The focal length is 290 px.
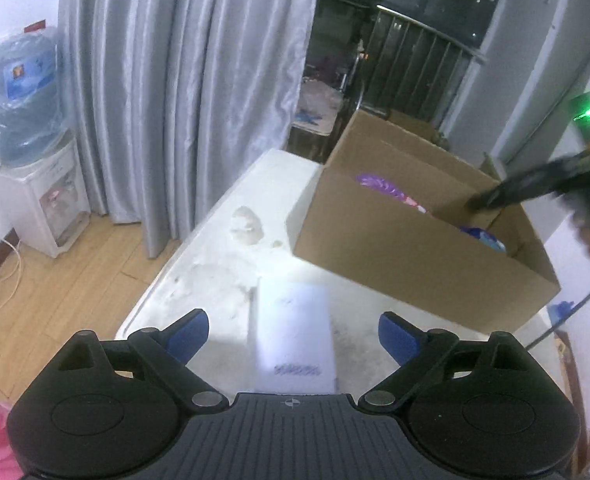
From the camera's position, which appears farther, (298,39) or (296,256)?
(298,39)

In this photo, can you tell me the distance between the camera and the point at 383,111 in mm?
1988

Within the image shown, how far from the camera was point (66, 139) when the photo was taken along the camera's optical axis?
648 mm

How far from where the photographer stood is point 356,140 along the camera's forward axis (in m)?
0.403

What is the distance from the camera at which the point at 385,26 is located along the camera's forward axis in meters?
1.537

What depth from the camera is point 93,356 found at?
0.068m

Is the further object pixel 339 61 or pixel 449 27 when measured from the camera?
pixel 449 27

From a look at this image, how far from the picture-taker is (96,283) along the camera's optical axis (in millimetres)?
759

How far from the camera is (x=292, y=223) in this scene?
0.333m

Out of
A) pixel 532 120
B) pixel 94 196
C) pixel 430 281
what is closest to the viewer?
pixel 430 281

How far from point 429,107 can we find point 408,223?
209.0 centimetres

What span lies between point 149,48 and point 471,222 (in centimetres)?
67.2

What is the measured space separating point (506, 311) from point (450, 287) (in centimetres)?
8.0

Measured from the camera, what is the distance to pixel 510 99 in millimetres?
1179

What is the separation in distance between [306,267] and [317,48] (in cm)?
118.6

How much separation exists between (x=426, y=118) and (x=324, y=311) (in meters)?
2.189

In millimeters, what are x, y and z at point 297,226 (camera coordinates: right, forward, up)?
(3, 330, 15)

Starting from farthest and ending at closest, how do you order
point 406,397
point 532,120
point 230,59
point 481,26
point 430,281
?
1. point 481,26
2. point 532,120
3. point 230,59
4. point 430,281
5. point 406,397

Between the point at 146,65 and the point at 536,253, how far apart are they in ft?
2.374

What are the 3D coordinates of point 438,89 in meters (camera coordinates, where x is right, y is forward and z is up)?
(1.019, 1.744, 1.077)

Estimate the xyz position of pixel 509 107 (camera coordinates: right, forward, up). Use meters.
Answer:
(1.174, 1.192, 0.741)

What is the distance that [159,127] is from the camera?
0.613 m
